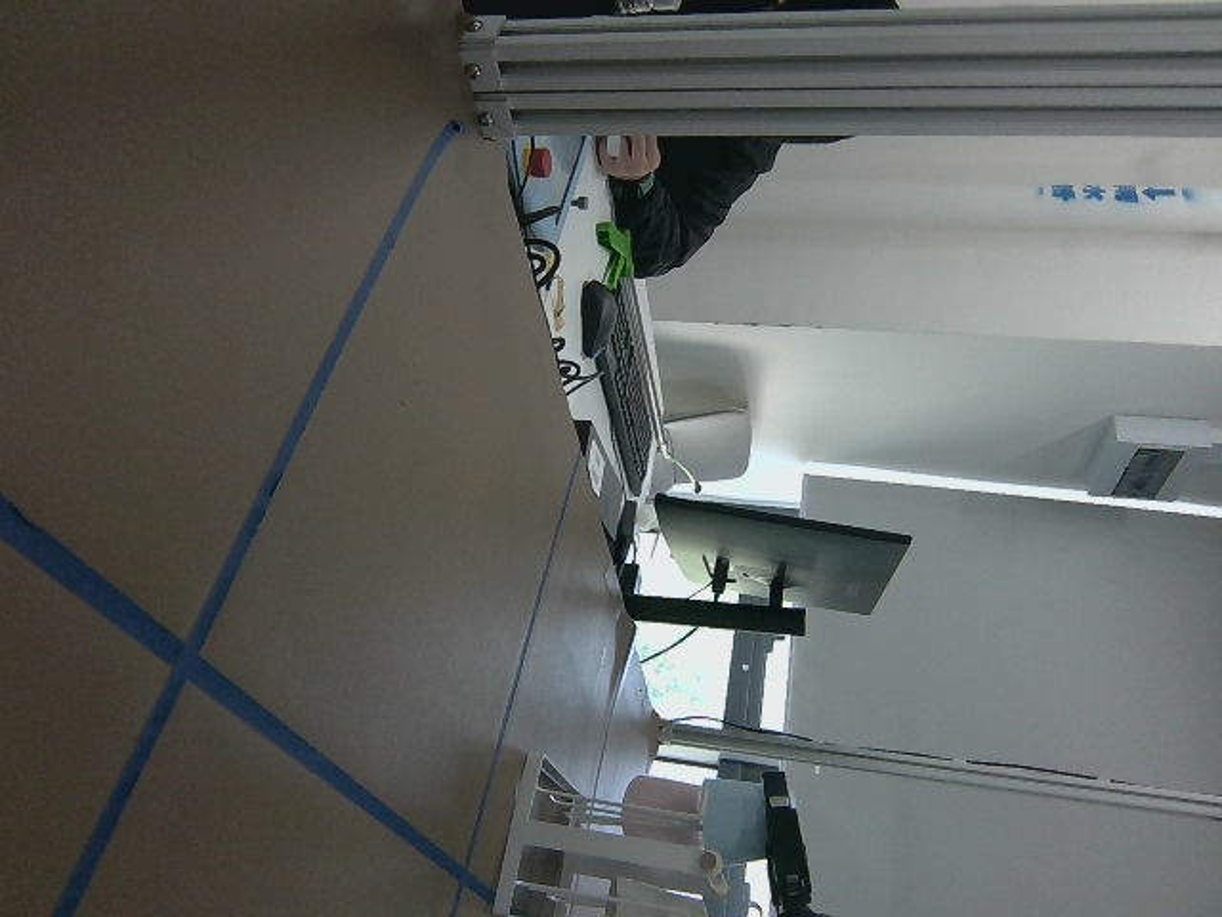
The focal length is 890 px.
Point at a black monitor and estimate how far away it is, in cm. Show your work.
Position in the image: (778, 558)
Opposite edges: (668, 540), (888, 579)
Span in the image = sqrt((888 - 668)**2 + (579 - 540)**2) = 223 px
Physical span ~ 30.8 cm
Distance from the camera = focal length * physical span / span in the image = 890 * 30.8 / 223 = 122.9 cm
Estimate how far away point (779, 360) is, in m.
2.549
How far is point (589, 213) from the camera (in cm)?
122.0
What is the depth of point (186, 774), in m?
0.345
